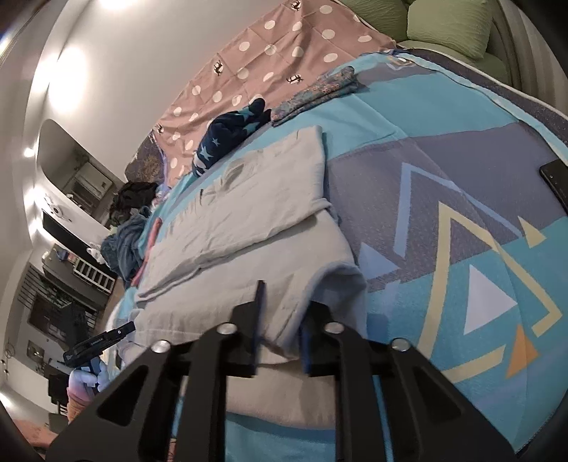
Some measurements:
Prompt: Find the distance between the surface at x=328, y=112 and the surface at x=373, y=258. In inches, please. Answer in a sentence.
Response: The direct distance between the surface at x=328, y=112 and the surface at x=373, y=258 works out to 12.2 inches.

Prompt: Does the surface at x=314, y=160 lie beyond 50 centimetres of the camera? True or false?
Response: false

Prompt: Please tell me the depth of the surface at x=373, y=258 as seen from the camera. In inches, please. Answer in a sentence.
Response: The estimated depth of the surface at x=373, y=258 from the camera is 6.2 inches.

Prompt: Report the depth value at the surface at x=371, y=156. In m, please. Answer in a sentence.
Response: The distance between the lens and the surface at x=371, y=156 is 0.222 metres.

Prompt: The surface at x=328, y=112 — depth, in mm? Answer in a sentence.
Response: From where the picture was taken, the surface at x=328, y=112 is about 352 millimetres away.

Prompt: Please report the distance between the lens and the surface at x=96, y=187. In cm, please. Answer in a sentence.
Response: In camera coordinates, the surface at x=96, y=187 has a depth of 281.9 centimetres.

